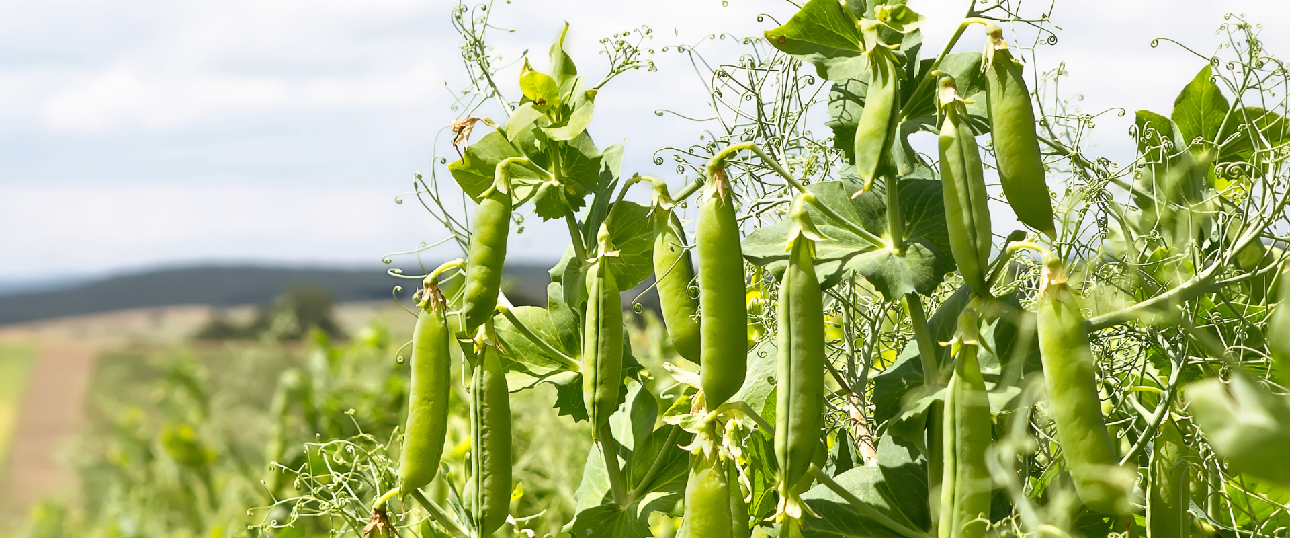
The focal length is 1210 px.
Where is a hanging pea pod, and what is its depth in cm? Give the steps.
Position in the image: (799, 362)
Endpoints: (793, 516), (804, 194)
Size in pixels = √((804 − 793)² + (516 − 194)²) = 322 px
Real size ≈ 8.3 cm
Depth = focal length × real size / size in pixels = 1210 × 8.3 / 322 = 31.2 cm
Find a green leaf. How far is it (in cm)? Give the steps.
Position in the image: (859, 249)
Endpoints: (743, 241), (947, 239)
Size in pixels = √((947 − 743)² + (241 − 239)²) = 204 px
Real size ≈ 5.9 cm
Depth = focal length × real size / size in pixels = 1210 × 5.9 / 204 = 35.0 cm
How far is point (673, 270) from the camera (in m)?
0.36
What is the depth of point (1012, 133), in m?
0.30
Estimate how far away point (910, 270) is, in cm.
33.2
